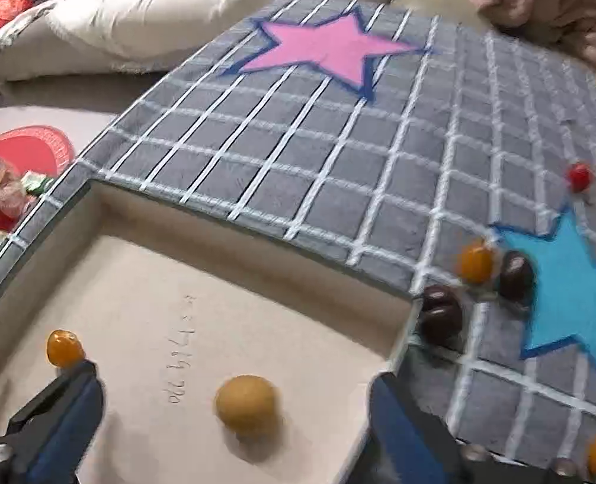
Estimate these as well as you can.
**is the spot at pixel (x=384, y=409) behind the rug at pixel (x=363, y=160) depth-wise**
no

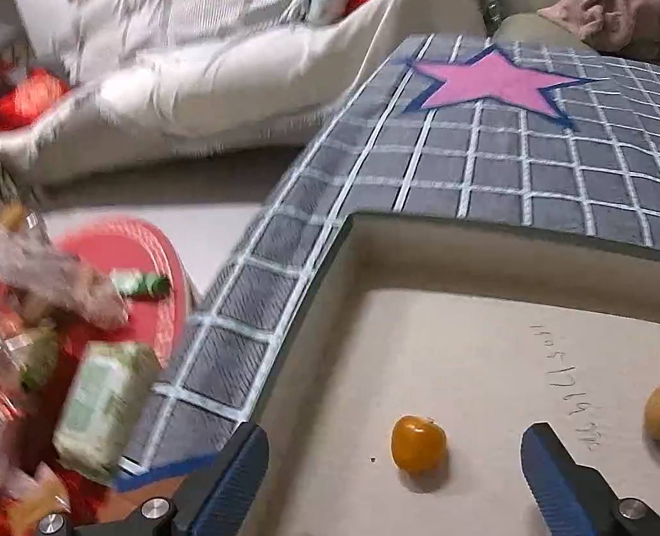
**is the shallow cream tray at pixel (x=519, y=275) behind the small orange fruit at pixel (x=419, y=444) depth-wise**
yes

